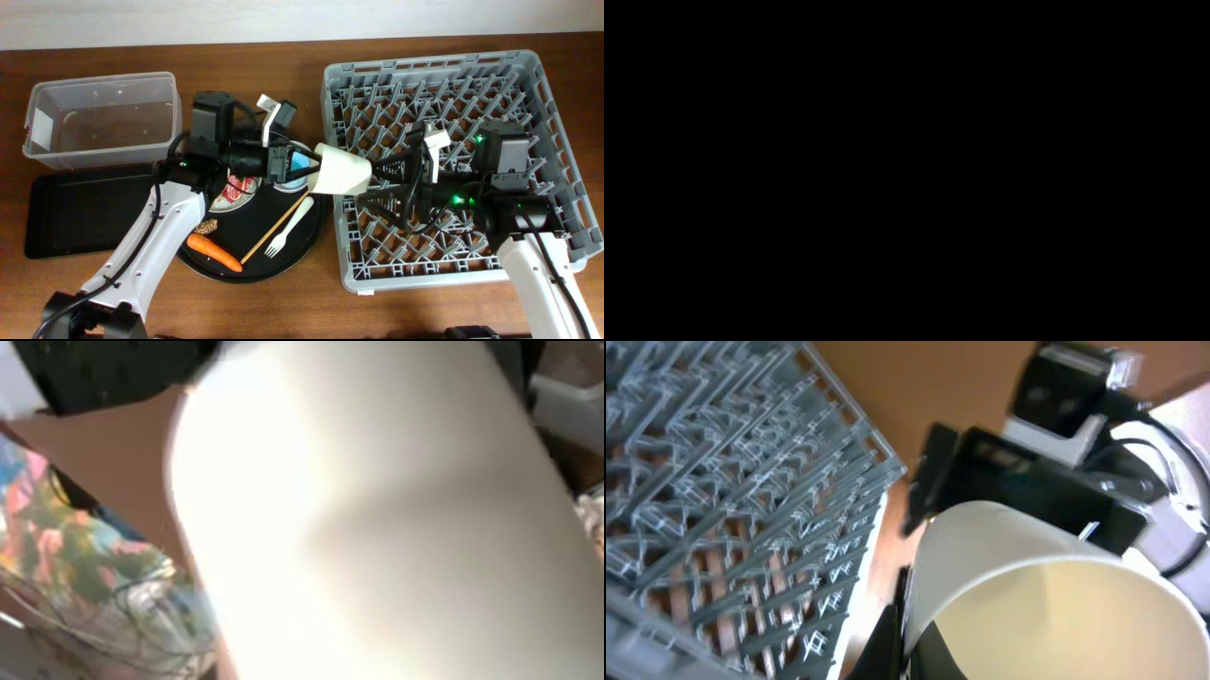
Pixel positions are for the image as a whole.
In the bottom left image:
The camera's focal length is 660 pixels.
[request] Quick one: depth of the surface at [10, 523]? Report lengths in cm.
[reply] The depth is 226 centimetres.
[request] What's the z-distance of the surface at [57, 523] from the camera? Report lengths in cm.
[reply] 226 centimetres, roughly.
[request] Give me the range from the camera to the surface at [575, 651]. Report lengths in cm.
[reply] The surface at [575, 651] sits about 8 centimetres away.
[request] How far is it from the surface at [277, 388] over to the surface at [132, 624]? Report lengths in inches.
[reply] Somewhere around 96 inches.
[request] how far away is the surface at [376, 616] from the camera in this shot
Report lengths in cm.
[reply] Roughly 8 centimetres.
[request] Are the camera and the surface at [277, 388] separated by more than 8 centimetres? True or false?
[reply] true
